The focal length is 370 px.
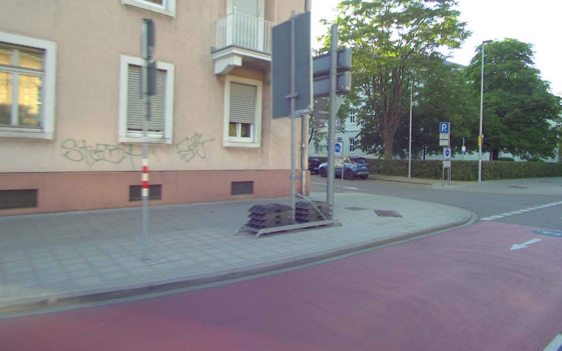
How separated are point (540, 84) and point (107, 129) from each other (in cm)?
3880

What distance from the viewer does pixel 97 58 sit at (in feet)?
29.1

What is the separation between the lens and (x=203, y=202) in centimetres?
1061

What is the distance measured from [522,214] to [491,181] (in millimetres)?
14097

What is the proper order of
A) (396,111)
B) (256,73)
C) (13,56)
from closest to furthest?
(13,56), (256,73), (396,111)

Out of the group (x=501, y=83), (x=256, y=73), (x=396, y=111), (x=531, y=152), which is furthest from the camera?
(x=501, y=83)

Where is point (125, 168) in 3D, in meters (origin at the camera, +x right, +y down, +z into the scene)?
(-3.95, -0.17, 9.44)

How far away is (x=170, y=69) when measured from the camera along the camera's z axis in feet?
32.9

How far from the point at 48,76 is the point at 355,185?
14.9 m

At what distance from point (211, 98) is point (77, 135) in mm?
3749

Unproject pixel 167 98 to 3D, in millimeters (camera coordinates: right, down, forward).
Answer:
(-3103, -2022, 10039)

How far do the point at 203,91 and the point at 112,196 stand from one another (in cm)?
376

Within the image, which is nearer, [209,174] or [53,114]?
[53,114]

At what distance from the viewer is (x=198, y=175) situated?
10.7m

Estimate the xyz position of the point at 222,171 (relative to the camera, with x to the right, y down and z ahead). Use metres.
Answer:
(-1.78, -0.13, 11.19)

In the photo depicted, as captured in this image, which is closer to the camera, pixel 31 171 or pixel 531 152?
pixel 31 171

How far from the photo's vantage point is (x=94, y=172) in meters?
8.93

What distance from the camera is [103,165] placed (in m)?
9.32

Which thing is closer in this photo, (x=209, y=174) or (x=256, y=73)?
(x=209, y=174)

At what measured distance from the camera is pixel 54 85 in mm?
8325

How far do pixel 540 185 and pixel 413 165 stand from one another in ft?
24.9

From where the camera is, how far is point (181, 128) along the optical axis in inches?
407

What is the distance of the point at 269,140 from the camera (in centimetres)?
1237
